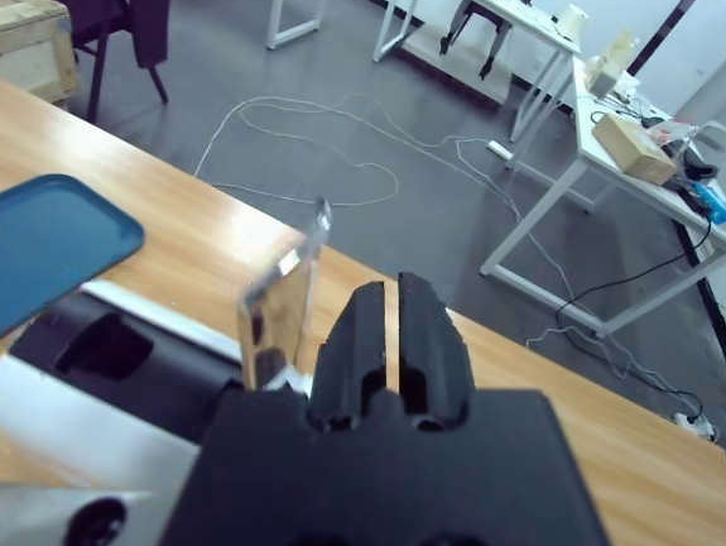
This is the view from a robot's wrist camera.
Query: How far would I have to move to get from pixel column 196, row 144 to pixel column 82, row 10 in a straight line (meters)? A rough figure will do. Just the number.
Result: 0.6
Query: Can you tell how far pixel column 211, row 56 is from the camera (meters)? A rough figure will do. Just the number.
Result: 2.4
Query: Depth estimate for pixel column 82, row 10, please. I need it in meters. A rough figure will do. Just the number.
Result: 1.3
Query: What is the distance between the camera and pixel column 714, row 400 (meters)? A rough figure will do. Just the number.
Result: 1.9
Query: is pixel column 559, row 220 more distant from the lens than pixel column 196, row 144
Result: Yes.
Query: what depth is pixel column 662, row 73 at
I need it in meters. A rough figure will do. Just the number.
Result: 3.3
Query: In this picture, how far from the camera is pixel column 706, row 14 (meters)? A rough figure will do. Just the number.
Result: 2.9
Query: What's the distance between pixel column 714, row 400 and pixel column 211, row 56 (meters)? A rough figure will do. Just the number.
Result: 3.5
